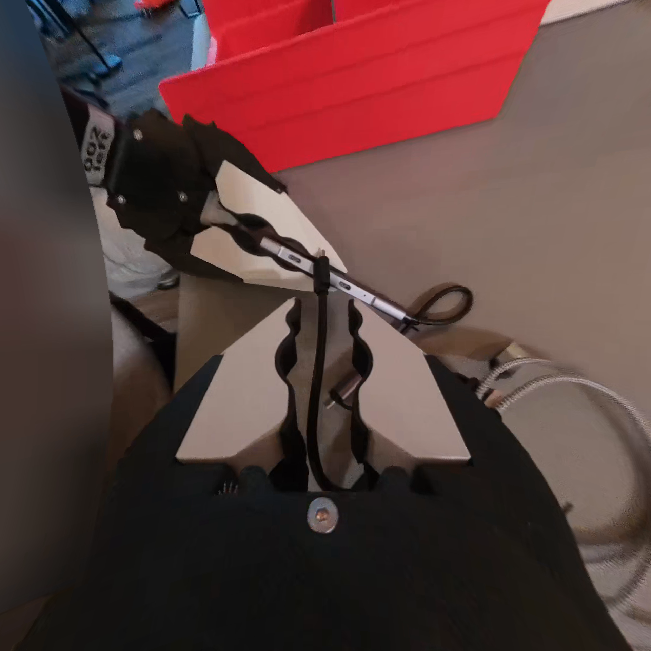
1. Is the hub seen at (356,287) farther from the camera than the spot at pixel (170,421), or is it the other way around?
the hub seen at (356,287)
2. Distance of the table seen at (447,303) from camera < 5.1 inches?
nope
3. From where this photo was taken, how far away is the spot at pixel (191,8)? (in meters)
about 2.244 meters
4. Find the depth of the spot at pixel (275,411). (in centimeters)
about 7.5 centimeters
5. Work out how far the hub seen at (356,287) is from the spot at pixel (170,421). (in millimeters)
about 133 millimeters
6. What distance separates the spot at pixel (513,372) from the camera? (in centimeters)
about 17.5 centimeters
